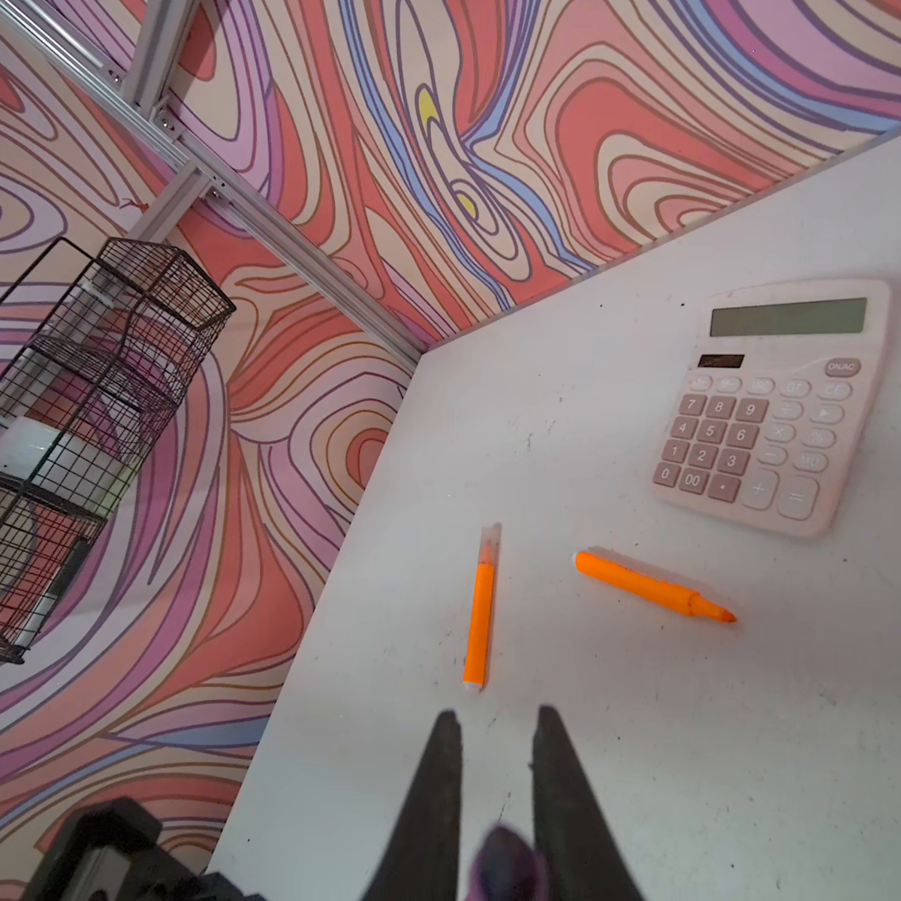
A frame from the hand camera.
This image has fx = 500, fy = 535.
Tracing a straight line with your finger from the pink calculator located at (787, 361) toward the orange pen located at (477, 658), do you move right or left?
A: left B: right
A

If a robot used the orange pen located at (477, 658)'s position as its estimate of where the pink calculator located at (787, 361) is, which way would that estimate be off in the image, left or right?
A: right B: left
B

